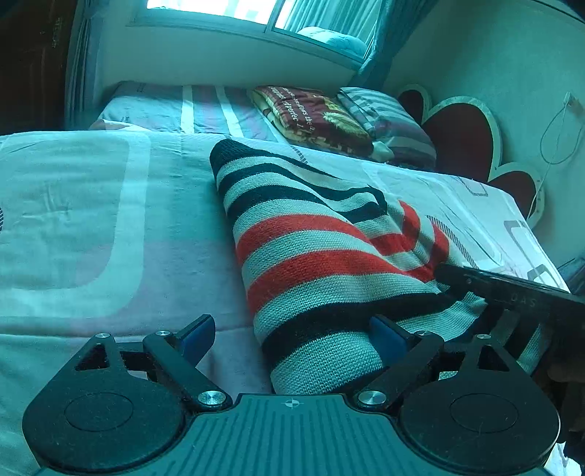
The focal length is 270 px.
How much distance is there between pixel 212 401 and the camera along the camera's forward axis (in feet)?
0.207

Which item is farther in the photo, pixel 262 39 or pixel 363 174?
pixel 262 39

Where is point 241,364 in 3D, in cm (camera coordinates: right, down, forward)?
(-3.2, 6.9, 15.8)

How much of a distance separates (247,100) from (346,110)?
623mm

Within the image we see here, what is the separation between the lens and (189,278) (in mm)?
186

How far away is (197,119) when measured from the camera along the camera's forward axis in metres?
1.050

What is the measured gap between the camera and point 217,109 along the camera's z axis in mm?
1198

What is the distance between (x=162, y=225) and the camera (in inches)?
8.14

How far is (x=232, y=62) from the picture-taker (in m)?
1.366

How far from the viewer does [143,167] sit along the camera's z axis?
24.1cm

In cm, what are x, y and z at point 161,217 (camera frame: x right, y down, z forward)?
(-11.2, -3.1, 21.1)

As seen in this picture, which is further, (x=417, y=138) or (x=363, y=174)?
(x=417, y=138)

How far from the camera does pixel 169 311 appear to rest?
6.42 inches

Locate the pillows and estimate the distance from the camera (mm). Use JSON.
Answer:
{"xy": [384, 117], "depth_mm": 1358}

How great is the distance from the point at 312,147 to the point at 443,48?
1.531m

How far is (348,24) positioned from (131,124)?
2.686 m

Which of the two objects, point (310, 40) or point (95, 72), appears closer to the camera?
point (95, 72)

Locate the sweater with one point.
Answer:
(311, 264)

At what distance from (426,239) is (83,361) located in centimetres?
32.6
